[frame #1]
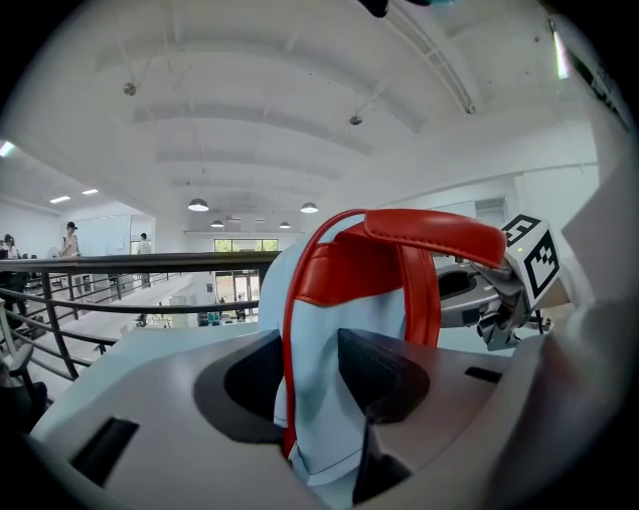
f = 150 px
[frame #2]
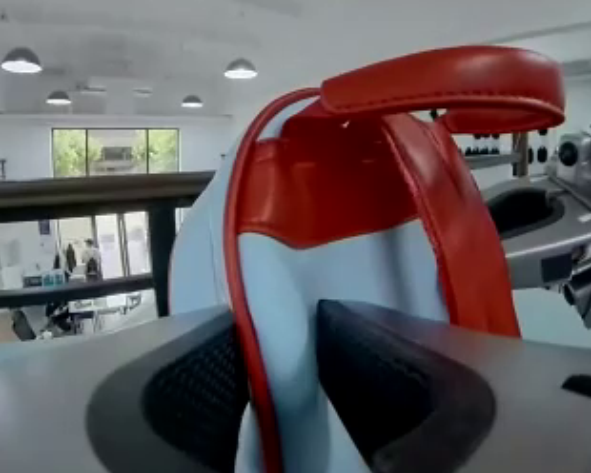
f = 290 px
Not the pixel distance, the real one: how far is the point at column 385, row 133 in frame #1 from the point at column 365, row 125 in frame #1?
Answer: Around 0.57 m.
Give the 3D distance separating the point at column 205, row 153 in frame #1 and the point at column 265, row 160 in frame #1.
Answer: It comes to 1.78 m.
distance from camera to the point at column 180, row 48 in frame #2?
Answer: It's about 5.23 m away.
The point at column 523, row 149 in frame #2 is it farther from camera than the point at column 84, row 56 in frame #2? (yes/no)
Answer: no
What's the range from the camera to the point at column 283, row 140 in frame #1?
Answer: It's about 3.31 m away.
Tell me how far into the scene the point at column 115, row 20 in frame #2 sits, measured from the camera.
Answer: It's roughly 3.85 m from the lens.
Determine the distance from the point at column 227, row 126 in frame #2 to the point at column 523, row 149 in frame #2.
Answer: Just about 7.27 m.
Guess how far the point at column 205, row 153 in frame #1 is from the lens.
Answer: Maybe 3.18 m.
